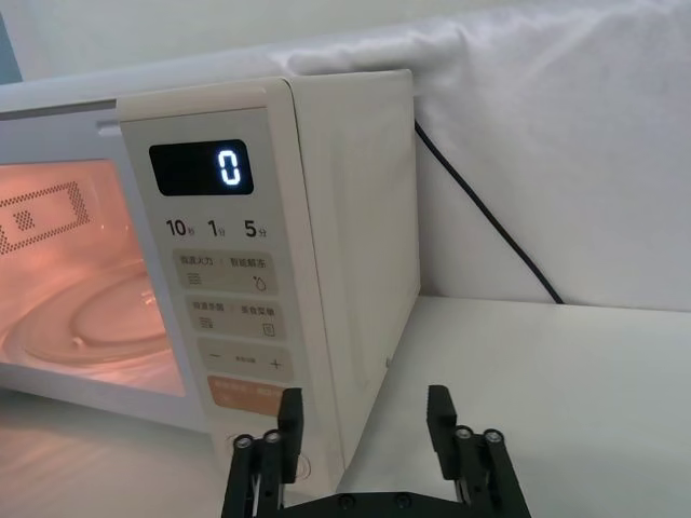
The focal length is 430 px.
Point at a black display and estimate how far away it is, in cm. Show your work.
Position in the image: (202, 168)
Endpoints: (199, 141), (202, 195)
Apparent size = √((202 - 199)² + (195 - 141)²) = 54 px
Physical size ≈ 2.4 cm
Depth = focal length × physical size / apparent size = 430 × 2.4 / 54 = 19.1 cm
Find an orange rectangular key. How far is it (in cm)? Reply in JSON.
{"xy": [245, 392], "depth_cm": 24.1}
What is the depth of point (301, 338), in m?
0.212
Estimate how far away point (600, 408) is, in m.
0.322
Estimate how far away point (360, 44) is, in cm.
41.7
